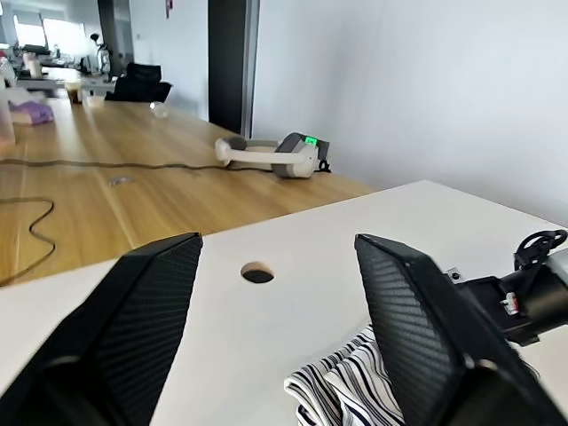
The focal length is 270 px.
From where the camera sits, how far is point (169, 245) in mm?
81

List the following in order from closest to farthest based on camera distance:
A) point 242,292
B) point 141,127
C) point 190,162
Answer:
point 242,292
point 190,162
point 141,127

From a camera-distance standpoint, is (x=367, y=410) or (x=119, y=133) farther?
(x=119, y=133)

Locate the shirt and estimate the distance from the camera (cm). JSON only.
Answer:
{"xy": [342, 386], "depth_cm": 24.0}

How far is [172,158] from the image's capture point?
2.593 feet

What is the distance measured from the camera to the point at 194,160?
81.1 cm

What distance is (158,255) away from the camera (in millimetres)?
73

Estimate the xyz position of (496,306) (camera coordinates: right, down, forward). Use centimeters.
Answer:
(18.2, 6.8, 23.2)

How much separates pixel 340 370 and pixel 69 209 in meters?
0.507

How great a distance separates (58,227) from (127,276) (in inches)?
18.65

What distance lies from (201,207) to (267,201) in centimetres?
14.8

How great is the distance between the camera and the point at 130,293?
2.37 inches

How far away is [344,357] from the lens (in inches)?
10.66

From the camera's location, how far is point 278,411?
0.717 feet

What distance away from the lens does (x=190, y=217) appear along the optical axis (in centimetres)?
49.9

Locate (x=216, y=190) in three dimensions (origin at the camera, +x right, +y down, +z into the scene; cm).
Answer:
(-16.2, -8.9, 63.4)

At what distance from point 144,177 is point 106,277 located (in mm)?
658

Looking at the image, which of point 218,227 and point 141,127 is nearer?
point 218,227

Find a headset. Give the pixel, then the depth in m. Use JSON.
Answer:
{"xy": [276, 155], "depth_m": 0.736}
